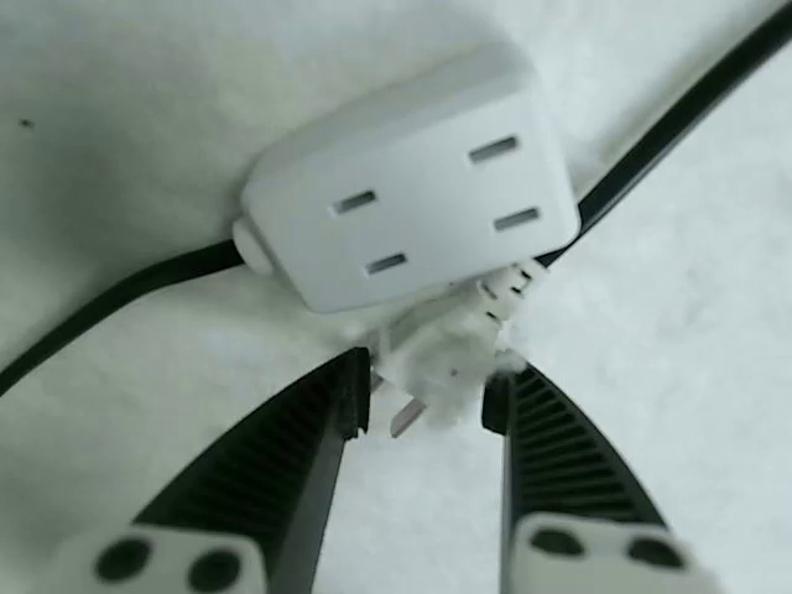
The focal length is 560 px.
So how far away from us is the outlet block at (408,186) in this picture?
8.3 cm

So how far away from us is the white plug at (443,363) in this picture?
11.7 cm

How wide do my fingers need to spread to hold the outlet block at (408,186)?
3.4 cm

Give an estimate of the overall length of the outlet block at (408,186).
5.7 cm

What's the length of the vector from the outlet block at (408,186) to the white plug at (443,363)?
4.7 cm

